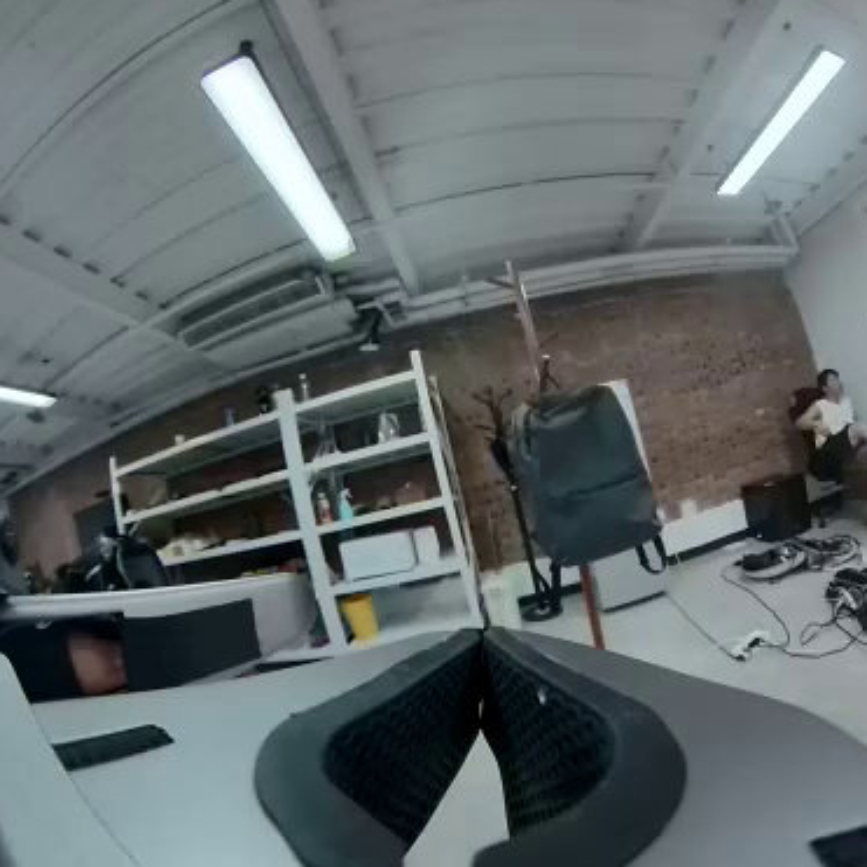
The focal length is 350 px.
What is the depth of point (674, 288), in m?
2.751
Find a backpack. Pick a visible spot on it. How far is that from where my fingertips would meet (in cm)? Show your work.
Where the fingertips would meet: at (458, 627), depth ≈ 10.7 cm
Backpack: at (587, 480), depth ≈ 75.3 cm
Ahead = object depth − fingertip depth = 75.3 − 10.7 = 64.6 cm
Right of the fingertips ≈ 24.2 cm
Down from the fingertips ≈ -1.3 cm
Total distance = √(ahead² + right² + down²) = √(64.6² + 24.2² + (-1.3)²) = 69.0 cm
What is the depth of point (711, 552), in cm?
259.5
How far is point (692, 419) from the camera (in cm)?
270.4
